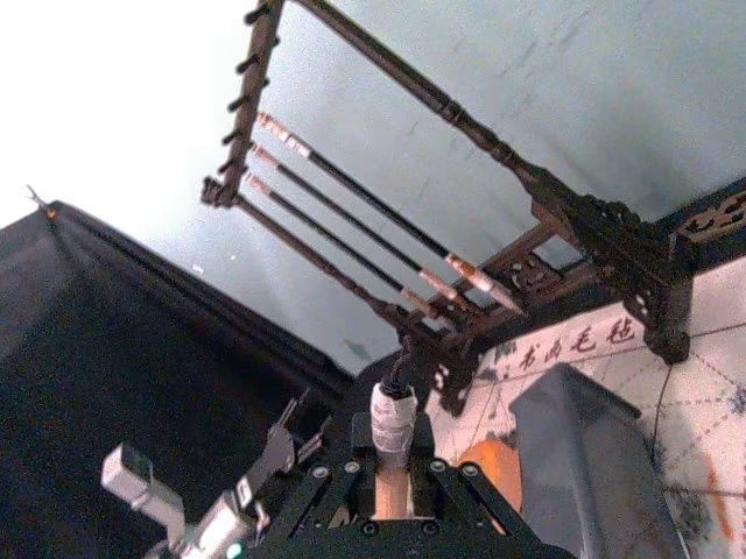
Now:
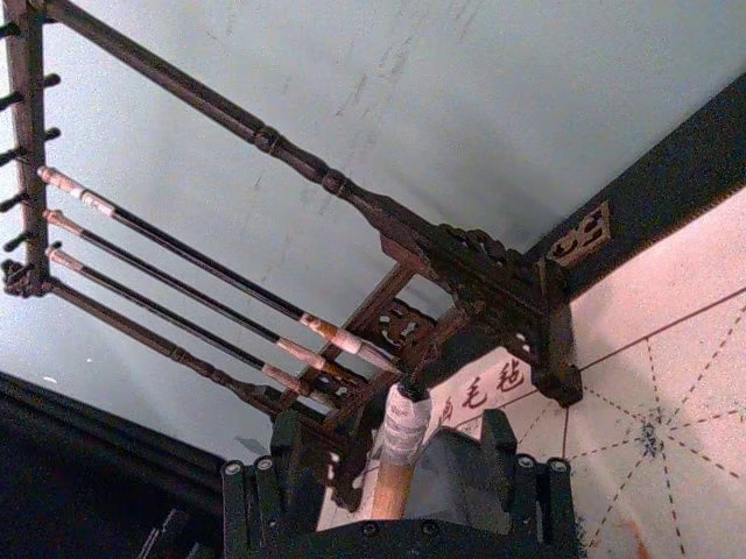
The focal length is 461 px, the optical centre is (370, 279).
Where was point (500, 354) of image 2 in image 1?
[615, 310]
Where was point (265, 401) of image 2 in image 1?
[395, 316]
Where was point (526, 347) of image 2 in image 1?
[644, 311]
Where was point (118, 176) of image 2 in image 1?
[290, 109]
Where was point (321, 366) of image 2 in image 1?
[453, 296]
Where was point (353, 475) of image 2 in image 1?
[460, 388]
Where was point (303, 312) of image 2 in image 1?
[449, 252]
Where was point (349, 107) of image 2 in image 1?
[512, 70]
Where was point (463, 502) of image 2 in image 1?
[575, 417]
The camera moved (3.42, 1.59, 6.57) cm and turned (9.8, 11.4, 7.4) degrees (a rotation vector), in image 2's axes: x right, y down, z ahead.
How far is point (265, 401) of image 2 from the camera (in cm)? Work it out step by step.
Match in image 1: (395, 316)
Lens distortion: small
Corrected for the turn = (395, 316) rotated by (-9.8, -11.4, -7.4) degrees = (312, 400)
Shift in x = 312 − 265 = 47 px
Pixels from centre = 312 − 370 = -58 px
Depth = (focal length × move right − pixels from centre × move ahead) ÷ shift = (461 × 3.42 − (-58) × 6.57) ÷ 47 = (1576.62 − (-381.06)) ÷ 47 = 1957.68 ÷ 47 = 41.7 cm
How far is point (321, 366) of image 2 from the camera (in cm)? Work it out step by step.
Match in image 1: (453, 296)
Lens distortion: small
Corrected for the turn = (453, 296) rotated by (-9.8, -11.4, -7.4) degrees = (368, 370)
Shift in x = 368 − 321 = 47 px
Pixels from centre = 368 − 370 = -2 px
Depth = (focal length × move right − pixels from centre × move ahead) ÷ shift = (461 × 3.42 − (-2) × 6.57) ÷ 47 = (1576.62 − (-13.14)) ÷ 47 = 1589.76 ÷ 47 = 33.8 cm
